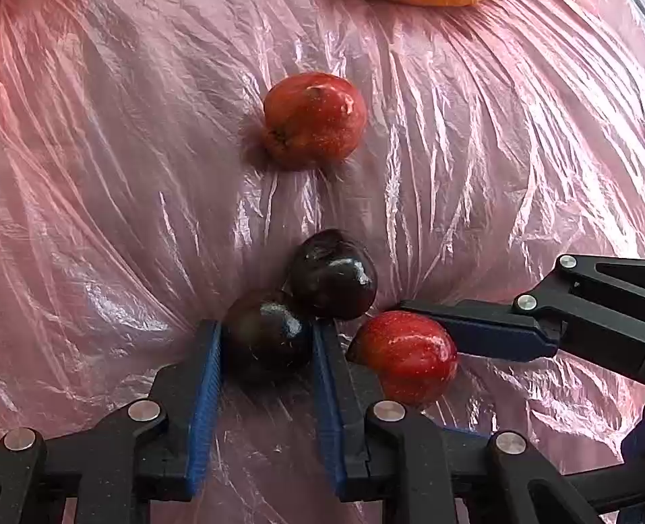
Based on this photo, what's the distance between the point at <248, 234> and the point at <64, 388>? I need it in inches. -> 2.7 in
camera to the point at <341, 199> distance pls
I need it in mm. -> 134 mm
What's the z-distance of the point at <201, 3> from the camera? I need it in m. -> 0.130 m
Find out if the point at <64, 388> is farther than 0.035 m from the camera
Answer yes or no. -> yes
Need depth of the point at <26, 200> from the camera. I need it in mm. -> 93 mm
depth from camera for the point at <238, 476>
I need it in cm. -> 10.2 cm
